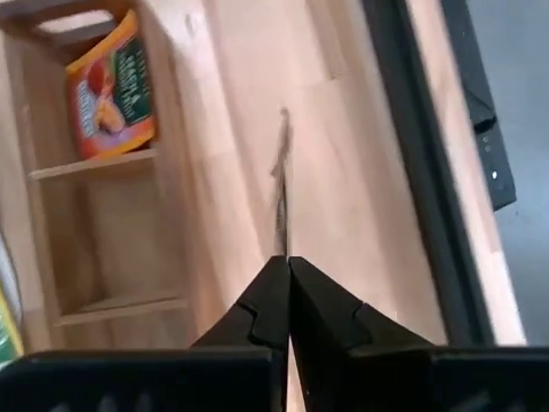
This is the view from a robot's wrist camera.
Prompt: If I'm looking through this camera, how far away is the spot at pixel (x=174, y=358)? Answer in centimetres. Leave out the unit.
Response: 3.4

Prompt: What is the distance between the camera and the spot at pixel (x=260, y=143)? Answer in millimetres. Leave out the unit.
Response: 231

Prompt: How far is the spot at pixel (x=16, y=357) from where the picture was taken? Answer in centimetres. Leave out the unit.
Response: 22.9

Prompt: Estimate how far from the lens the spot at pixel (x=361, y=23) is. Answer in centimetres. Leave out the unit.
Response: 23.2

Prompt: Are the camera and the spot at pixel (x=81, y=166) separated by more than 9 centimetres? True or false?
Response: True

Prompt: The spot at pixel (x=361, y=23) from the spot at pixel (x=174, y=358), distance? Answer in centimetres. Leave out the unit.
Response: 24.4

